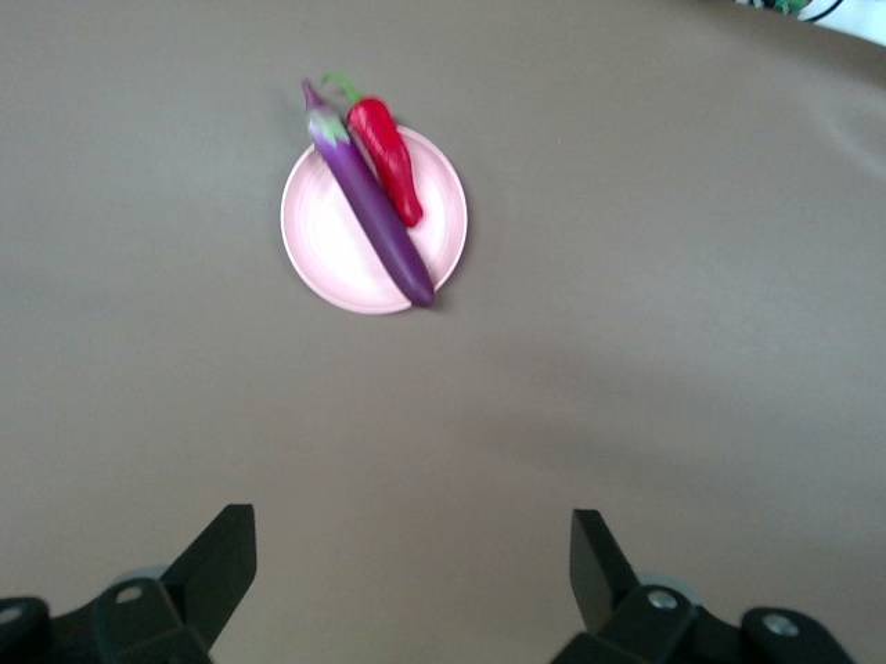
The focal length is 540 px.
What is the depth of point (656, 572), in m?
0.657
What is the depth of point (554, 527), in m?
0.647
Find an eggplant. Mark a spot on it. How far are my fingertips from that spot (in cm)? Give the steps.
Where the fingertips would meet: at (413, 540), depth ~ 16.4 cm
Eggplant: at (374, 208), depth ~ 54.3 cm
Ahead = object depth - fingertip depth = 54.3 - 16.4 = 37.9 cm
Right of the fingertips ~ -6.3 cm
Down from the fingertips ~ -19.4 cm
Straight-line distance = sqrt(ahead**2 + right**2 + down**2) = sqrt(37.9**2 + (-6.3)**2 + (-19.4)**2) = 43.0 cm
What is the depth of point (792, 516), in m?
0.653
